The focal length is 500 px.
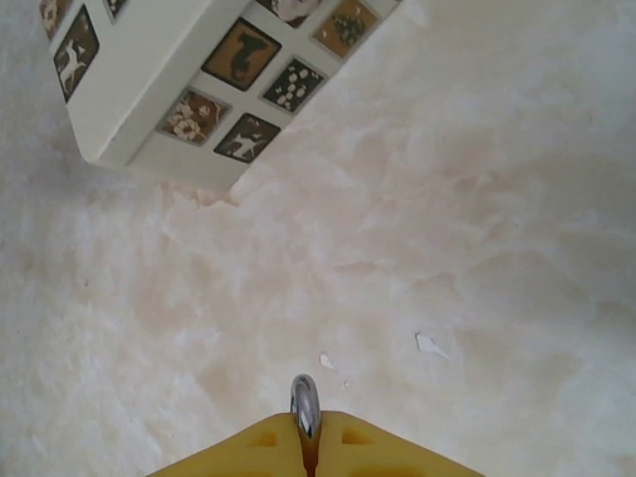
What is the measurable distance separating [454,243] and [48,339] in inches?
13.82

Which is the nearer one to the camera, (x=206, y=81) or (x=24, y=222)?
(x=206, y=81)

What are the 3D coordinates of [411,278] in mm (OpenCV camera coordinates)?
(40, 17, 214)

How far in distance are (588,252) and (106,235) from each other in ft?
1.05

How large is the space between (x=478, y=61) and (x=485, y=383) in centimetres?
13.1

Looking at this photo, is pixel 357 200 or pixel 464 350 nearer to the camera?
pixel 464 350

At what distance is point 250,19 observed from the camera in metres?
0.21

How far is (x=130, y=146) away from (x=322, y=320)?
0.12m

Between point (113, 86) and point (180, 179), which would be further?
point (180, 179)

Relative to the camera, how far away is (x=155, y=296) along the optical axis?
0.32m

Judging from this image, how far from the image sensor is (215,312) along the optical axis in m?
0.28

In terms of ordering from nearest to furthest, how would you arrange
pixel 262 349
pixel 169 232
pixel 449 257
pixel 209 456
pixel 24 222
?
pixel 209 456 < pixel 449 257 < pixel 262 349 < pixel 169 232 < pixel 24 222

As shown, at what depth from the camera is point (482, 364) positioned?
0.626ft

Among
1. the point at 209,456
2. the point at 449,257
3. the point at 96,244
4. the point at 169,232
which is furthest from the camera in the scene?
the point at 96,244

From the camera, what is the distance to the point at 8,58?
0.54 meters

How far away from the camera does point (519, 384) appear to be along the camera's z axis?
0.18 meters

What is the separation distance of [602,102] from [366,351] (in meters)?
0.13

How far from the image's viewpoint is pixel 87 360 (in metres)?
0.36

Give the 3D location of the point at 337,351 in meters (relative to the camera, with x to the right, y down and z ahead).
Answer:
(0.009, 0.053, 0.231)

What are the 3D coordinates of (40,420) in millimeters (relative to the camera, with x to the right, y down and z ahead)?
(-227, 149, 389)

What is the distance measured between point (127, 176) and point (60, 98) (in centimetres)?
15.4

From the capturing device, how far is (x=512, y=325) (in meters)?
0.19

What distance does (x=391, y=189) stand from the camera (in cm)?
22.6
